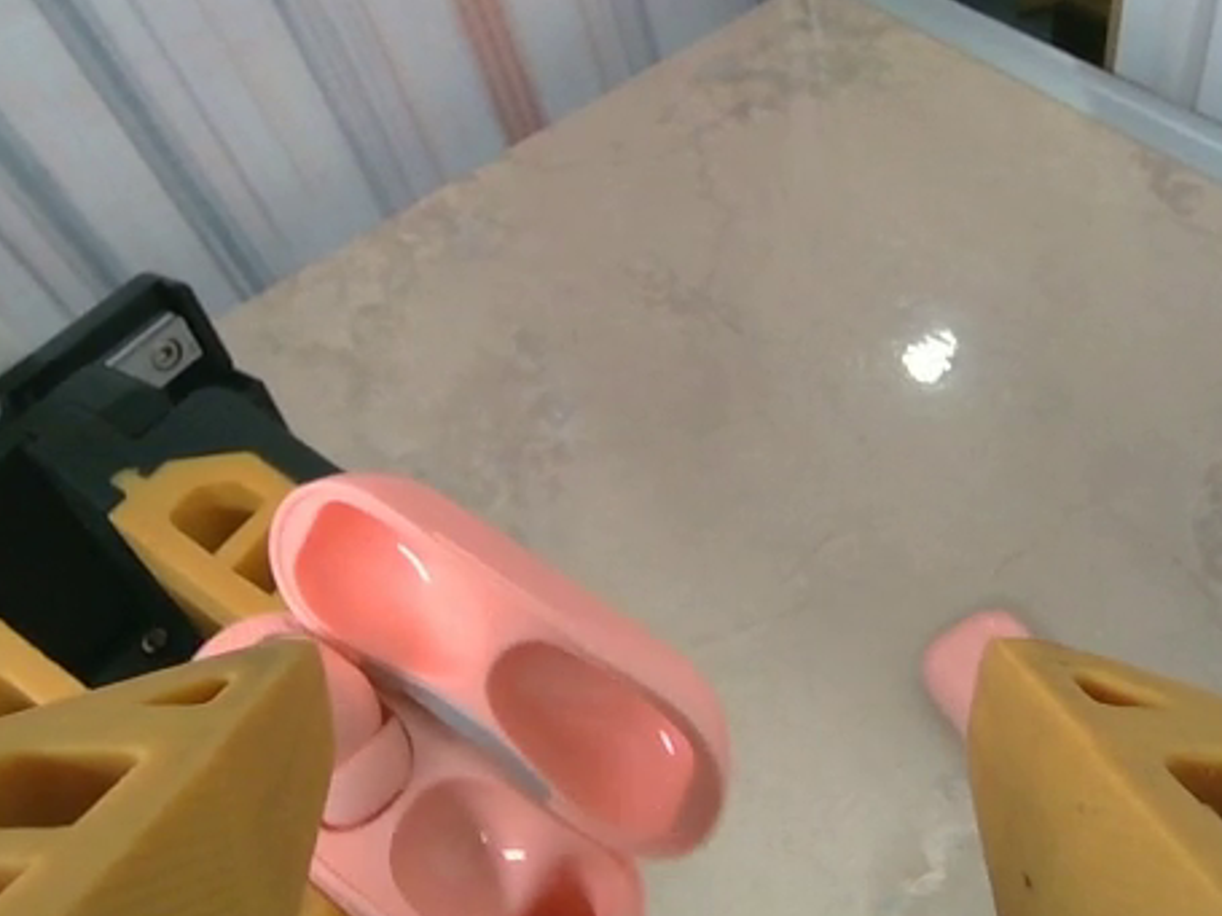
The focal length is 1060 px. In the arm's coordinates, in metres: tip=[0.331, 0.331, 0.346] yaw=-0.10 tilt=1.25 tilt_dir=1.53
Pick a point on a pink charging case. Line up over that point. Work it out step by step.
Pink charging case: at (527, 745)
Going straight down, the gripper lands at: (692, 784)
Offset right in the picture ≈ -0.018 m
Offset up in the picture ≈ 0.004 m
Picture right, in the arm's axes = (cos(yaw), sin(yaw)) = (cos(-0.10), sin(-0.10)) = (0.995, -0.100)
Picture up, in the arm's axes = (-sin(yaw), cos(yaw)) = (0.100, 0.995)
Move = offset right · picture right + offset up · picture up = -0.018 · (0.995, -0.100) + 0.004 · (0.100, 0.995) = (-0.018, 0.006) m
Goal = tip + move = (0.331, 0.331) + (-0.018, 0.006) = (0.313, 0.337) m
Distance to move = √((-0.018)² + 0.006²) = 0.019 m
Lined up already (within 0.02 m)? 0.019 < 0.02, so yes
